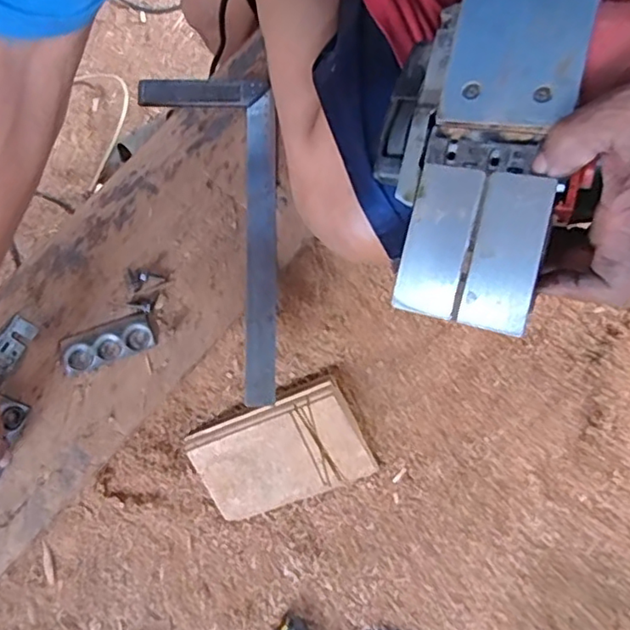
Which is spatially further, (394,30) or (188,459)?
(188,459)

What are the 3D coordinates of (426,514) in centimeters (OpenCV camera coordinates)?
(10.3, 18.6, 59.9)

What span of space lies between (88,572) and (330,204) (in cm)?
49.0

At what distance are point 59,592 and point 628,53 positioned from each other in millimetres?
714

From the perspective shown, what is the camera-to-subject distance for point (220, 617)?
636mm

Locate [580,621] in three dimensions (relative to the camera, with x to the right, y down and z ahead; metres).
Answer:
(0.235, 0.272, 0.591)

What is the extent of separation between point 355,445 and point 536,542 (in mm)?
185

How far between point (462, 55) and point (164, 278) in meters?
0.30

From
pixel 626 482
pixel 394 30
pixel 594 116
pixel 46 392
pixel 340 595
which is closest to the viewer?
pixel 594 116

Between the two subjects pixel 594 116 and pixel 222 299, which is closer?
pixel 594 116

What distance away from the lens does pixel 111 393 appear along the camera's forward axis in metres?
0.51

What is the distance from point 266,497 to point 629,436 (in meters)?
0.33

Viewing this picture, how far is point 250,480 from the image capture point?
597 millimetres

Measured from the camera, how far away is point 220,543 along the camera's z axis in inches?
24.86

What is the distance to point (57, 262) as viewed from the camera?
50.7 centimetres

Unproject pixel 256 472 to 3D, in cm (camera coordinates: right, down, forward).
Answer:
(-5.9, 15.2, 59.4)

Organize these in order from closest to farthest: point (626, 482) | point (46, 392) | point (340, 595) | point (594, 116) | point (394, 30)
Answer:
point (594, 116), point (394, 30), point (46, 392), point (626, 482), point (340, 595)

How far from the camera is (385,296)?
575 millimetres

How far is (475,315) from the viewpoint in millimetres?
350

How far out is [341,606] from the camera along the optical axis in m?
0.62

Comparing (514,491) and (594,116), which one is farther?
(514,491)

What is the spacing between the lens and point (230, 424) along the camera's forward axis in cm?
58.7

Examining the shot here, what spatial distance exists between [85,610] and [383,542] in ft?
1.11
